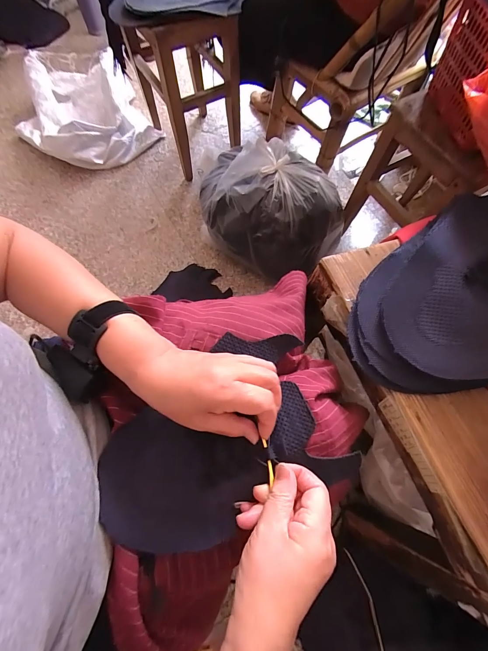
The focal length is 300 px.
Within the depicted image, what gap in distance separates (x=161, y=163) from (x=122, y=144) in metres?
0.134

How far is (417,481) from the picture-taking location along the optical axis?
0.338 metres

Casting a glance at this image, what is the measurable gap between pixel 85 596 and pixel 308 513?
20.4cm

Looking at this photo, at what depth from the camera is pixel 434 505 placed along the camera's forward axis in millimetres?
324

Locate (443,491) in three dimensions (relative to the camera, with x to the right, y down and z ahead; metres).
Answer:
(0.203, 0.169, 0.302)

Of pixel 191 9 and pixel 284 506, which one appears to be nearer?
pixel 284 506

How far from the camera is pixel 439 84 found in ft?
1.853

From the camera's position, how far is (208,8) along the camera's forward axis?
669mm

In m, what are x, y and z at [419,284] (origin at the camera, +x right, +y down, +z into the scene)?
(0.194, -0.045, 0.328)

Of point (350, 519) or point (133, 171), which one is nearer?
point (350, 519)

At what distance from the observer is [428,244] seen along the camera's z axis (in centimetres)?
33.4

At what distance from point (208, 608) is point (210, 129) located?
1.339 metres

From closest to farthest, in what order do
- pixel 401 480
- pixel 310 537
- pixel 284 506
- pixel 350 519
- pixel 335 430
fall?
1. pixel 310 537
2. pixel 284 506
3. pixel 335 430
4. pixel 401 480
5. pixel 350 519

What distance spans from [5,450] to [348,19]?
113.1cm

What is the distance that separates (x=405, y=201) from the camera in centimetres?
102.4

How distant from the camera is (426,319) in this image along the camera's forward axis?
0.317 meters

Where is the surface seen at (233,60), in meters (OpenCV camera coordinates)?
(-0.029, -0.750, 0.838)

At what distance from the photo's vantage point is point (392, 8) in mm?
649

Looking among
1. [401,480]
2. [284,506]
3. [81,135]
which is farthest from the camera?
[81,135]

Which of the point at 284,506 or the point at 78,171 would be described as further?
the point at 78,171

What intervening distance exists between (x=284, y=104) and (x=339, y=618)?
1388 millimetres

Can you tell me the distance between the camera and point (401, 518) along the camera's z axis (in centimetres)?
49.6

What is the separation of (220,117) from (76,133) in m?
0.513
